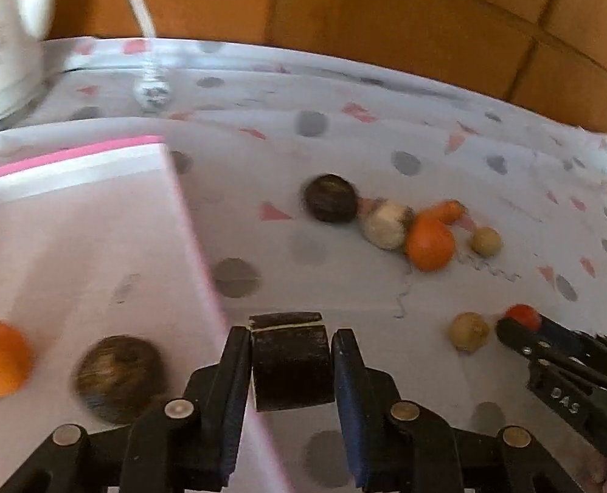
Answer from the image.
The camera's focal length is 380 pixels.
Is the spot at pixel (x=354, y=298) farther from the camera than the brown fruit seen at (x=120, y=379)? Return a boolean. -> true
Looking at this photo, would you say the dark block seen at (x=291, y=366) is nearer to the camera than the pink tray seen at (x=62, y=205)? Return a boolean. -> true
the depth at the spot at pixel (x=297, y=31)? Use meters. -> 0.414 meters
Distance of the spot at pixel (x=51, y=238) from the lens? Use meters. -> 0.207 meters
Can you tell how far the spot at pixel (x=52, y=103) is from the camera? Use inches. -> 12.2 inches
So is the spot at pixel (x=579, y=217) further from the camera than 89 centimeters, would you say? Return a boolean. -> false
